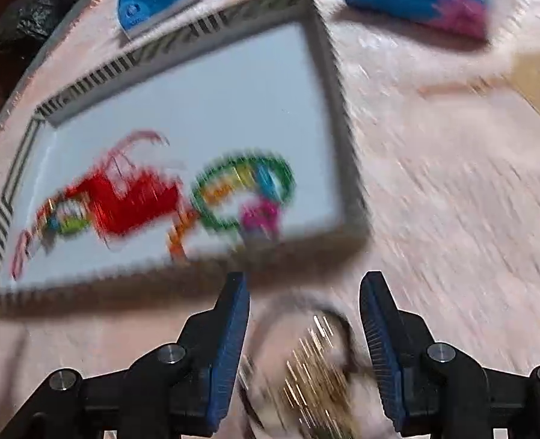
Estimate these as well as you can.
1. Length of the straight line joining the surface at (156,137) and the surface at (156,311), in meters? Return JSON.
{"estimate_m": 0.144}
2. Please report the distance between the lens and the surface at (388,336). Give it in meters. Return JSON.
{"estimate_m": 0.087}
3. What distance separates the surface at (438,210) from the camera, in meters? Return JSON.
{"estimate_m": 0.178}
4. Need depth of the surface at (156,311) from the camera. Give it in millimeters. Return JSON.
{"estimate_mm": 217}
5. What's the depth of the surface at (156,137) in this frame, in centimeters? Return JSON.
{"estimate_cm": 28.9}
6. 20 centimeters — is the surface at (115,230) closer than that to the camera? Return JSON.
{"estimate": false}
